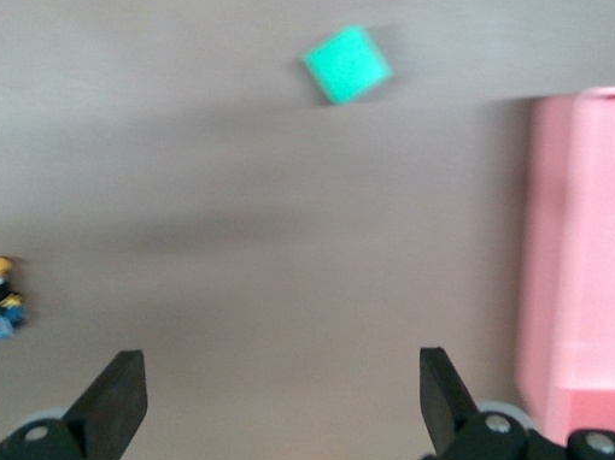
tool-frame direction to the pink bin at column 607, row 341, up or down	down
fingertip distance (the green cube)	26.9 cm
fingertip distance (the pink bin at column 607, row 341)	44.9 cm
